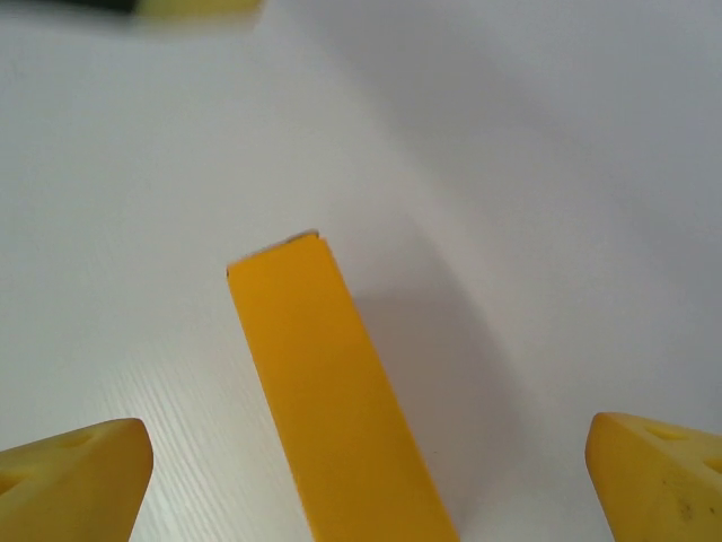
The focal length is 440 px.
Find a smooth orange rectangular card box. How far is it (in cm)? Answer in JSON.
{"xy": [364, 484], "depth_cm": 13.6}
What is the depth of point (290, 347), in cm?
15.2
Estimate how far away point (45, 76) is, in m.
0.356
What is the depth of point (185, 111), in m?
0.336
